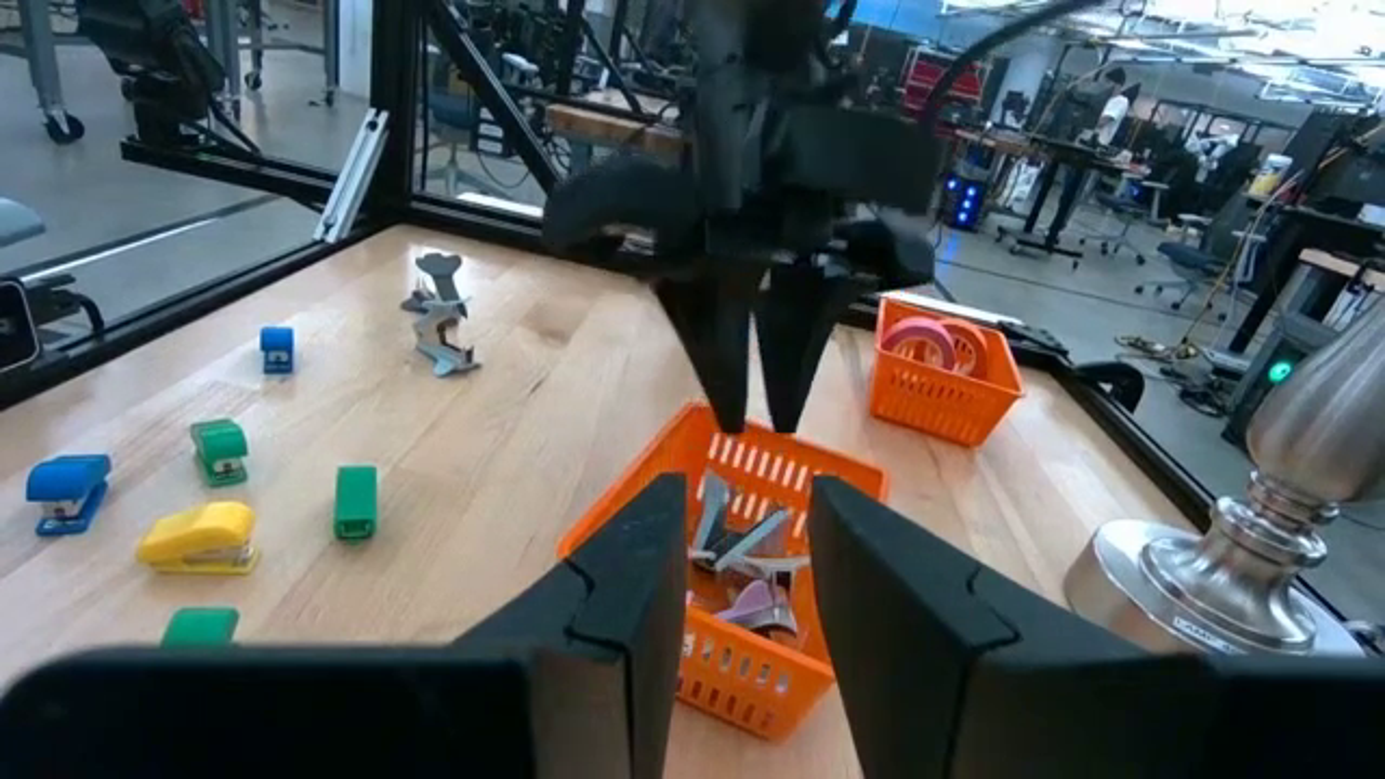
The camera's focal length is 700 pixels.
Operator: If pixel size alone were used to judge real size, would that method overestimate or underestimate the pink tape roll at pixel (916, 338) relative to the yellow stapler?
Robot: Underestimate
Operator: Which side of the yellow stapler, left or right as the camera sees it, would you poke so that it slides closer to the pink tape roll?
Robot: Left
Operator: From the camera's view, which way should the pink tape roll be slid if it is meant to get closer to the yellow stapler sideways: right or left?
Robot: Left
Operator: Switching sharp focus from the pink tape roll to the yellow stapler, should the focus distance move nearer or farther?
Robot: Nearer
